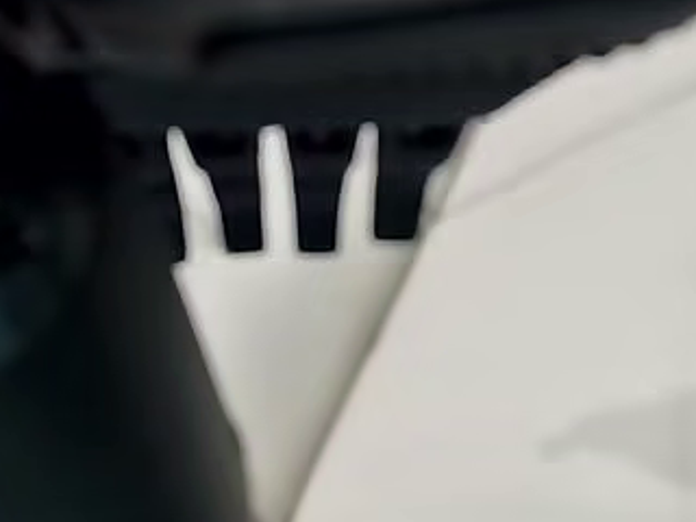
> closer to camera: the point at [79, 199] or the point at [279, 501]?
the point at [79, 199]
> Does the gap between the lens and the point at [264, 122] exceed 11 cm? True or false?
false
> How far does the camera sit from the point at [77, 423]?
6.3 cm
